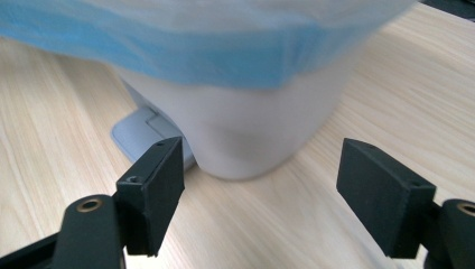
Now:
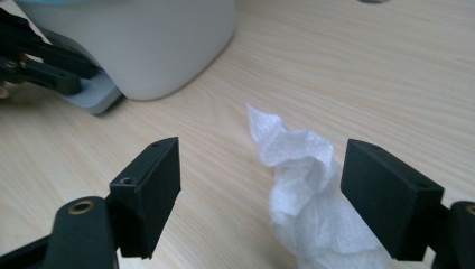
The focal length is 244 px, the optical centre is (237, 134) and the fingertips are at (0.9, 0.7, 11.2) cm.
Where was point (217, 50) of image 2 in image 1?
[319, 124]
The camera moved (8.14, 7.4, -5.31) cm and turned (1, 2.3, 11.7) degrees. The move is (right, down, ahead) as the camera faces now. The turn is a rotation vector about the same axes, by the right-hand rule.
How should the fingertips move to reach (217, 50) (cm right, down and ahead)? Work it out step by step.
In image 1: (319, 124)
Lens distortion: small
Without the rotation = (319, 124) rotated by (-1, -2.3, -11.7) degrees = (305, 113)
Disparity in x = 305 - 217 = 88 px
Pixels from centre = 305 - 237 = 68 px
Depth = (focal length * move right - pixels from centre * move ahead) / disparity = (244 * 8.14 - 68 * (-5.31)) / 88 = (1986.16 - (-361.08)) / 88 = 2347.24 / 88 = 26.7 cm
Right of the camera = (x - centre x) * depth / focal length = (217 - 237) * 26.7 / 244 = -2.2 cm
Down from the camera = (y - centre y) * depth / focal length = (50 - 134) * 26.7 / 244 = -9.2 cm
From the fingertips = (right, down, depth) - fingertips = (-2.2, -9.2, 26.7) - (0.9, 0.7, 11.2) = (-3.1, -9.9, 15.5) cm
Is that point where the fingertips would close? no
